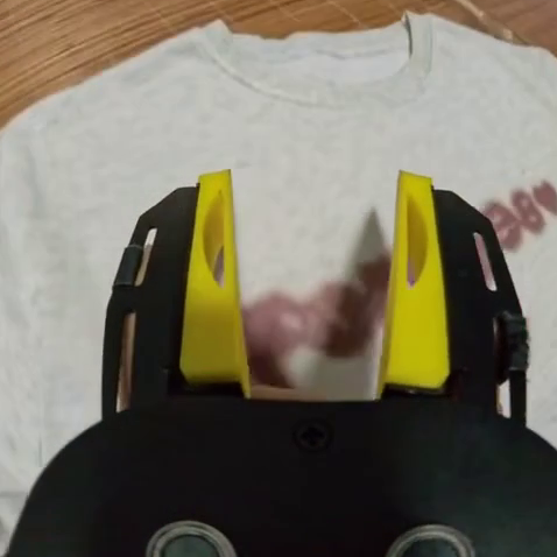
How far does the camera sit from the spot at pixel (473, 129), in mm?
about 265 mm

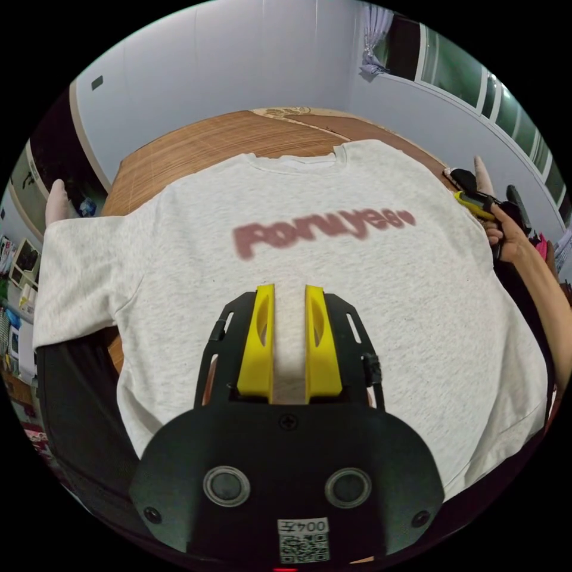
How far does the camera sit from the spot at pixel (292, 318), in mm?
about 180 mm

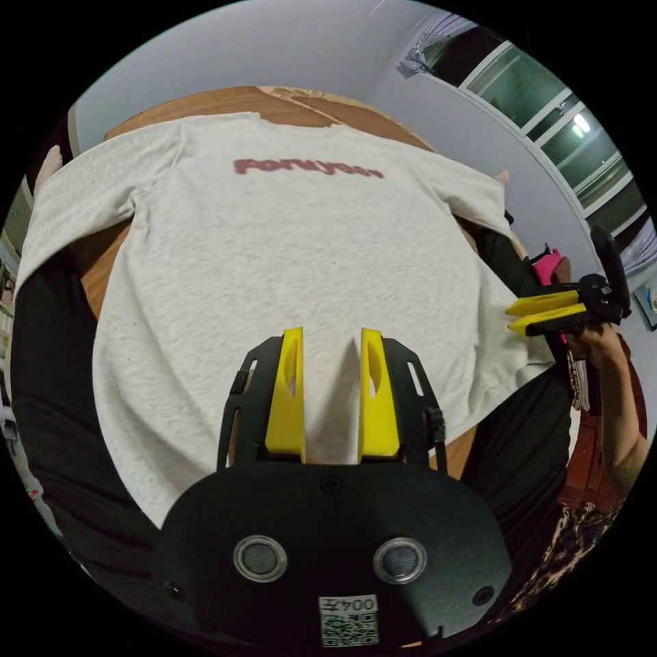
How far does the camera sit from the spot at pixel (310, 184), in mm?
about 278 mm

